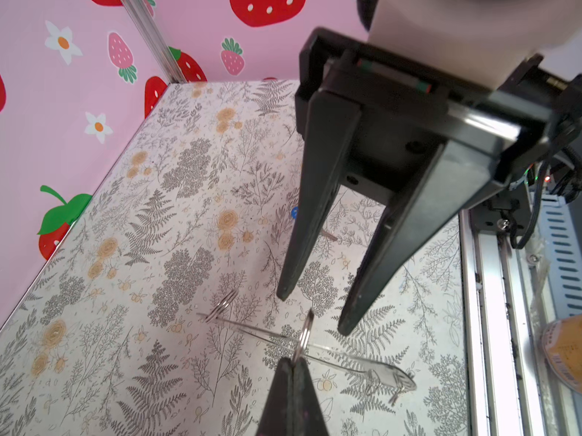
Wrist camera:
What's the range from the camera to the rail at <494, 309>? Approximately 29.9 centimeters.
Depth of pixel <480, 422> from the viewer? It's 25.1 centimeters away.
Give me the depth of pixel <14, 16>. Its depth is about 44.7 centimeters.
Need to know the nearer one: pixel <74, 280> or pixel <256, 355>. Pixel <256, 355>.
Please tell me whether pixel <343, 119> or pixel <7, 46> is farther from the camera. Pixel <7, 46> sits farther back.
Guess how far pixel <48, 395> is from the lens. Pixel <48, 395> sits about 35.5 centimeters away.
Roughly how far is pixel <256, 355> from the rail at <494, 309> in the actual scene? Estimated: 30.6 centimeters.
